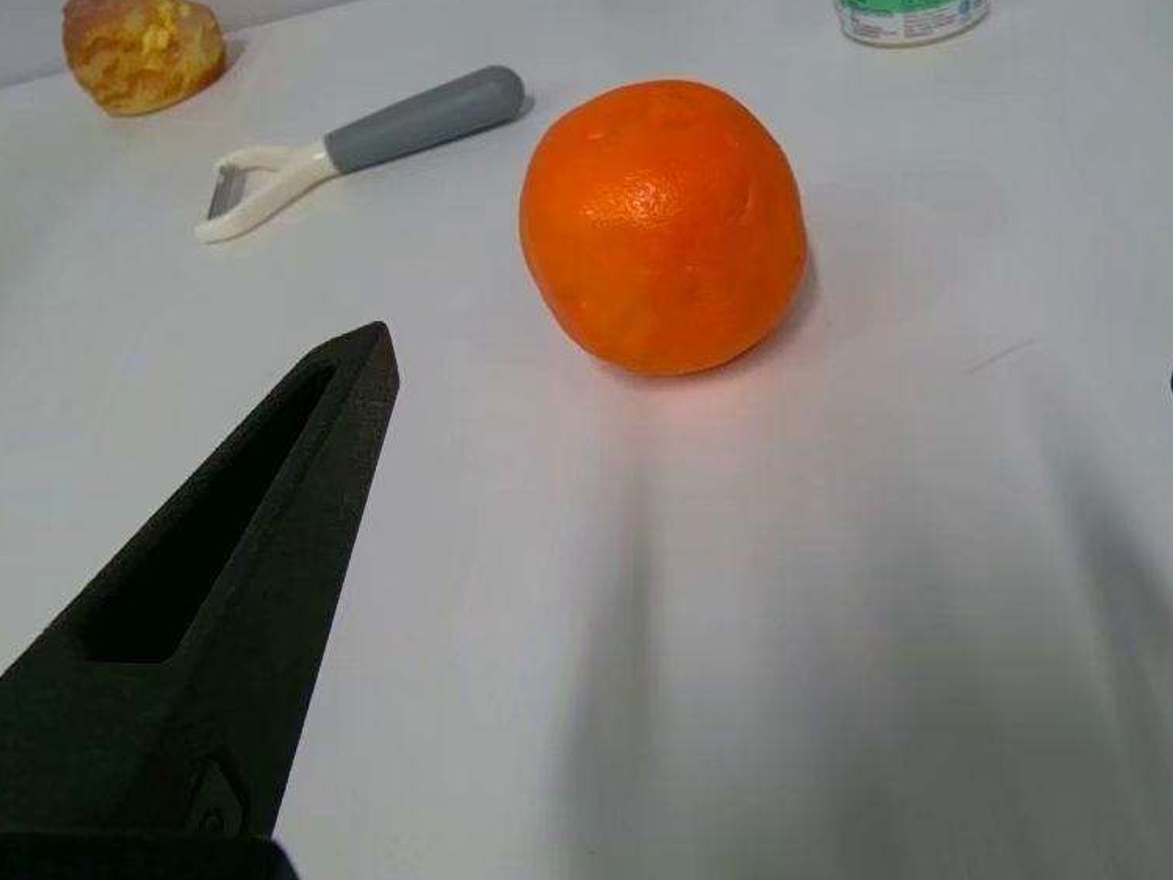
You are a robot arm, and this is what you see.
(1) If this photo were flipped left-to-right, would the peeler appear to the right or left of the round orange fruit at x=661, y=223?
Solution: right
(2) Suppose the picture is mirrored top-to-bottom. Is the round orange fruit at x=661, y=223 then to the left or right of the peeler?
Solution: right
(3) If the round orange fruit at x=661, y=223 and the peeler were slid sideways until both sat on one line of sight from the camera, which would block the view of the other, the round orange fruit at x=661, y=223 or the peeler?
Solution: the round orange fruit
